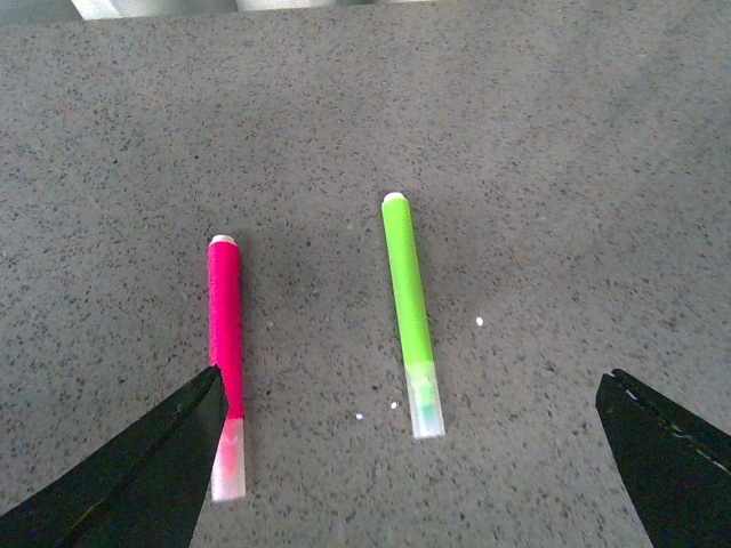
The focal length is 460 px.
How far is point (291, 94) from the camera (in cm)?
29.3
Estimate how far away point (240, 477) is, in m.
0.210
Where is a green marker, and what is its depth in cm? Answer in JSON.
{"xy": [427, 421], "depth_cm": 21.6}
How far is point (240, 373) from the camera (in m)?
0.225
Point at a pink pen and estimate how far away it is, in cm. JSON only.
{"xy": [224, 301], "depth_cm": 23.2}
